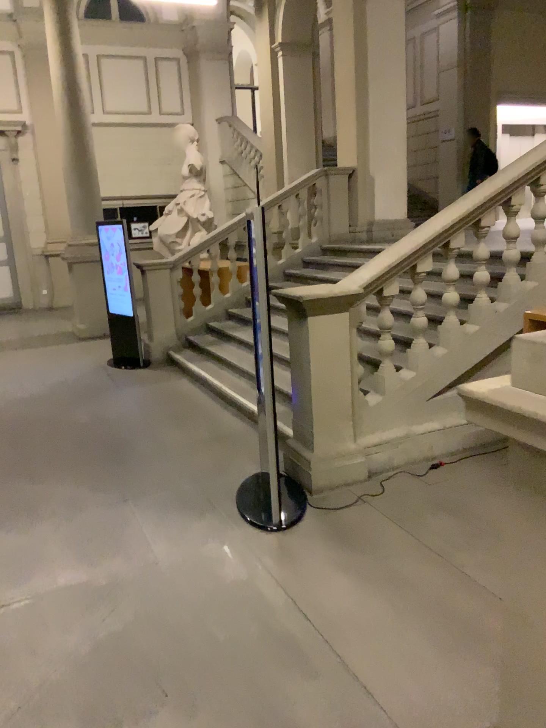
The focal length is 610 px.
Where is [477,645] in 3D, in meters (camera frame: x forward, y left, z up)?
(2.46, -0.84, -1.18)

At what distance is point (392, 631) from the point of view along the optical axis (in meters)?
2.58

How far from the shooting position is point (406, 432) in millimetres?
4238

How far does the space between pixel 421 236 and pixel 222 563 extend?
2.47 m

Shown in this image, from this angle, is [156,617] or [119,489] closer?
[156,617]

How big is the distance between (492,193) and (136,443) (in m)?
3.29

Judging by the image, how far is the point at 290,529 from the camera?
137 inches

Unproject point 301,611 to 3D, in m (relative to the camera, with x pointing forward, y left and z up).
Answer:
(2.74, -0.13, -1.16)

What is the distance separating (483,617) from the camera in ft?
8.59

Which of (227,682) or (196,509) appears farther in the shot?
(196,509)

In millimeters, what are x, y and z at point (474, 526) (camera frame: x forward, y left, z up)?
(3340, -1120, -938)

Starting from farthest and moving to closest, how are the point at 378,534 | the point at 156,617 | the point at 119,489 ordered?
the point at 119,489, the point at 378,534, the point at 156,617

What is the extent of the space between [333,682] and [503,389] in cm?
148

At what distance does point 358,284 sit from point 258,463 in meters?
1.46

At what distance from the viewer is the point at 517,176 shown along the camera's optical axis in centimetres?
435

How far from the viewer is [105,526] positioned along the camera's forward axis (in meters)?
3.60

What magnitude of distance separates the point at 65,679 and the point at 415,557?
173 cm

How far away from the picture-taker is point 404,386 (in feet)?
13.9

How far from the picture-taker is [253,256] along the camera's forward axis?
3855mm

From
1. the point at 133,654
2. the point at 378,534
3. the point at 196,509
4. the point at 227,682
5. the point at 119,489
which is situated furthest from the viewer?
the point at 119,489

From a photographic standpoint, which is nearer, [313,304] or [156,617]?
[156,617]

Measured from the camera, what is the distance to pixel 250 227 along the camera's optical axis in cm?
379

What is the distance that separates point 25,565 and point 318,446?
1.83 metres
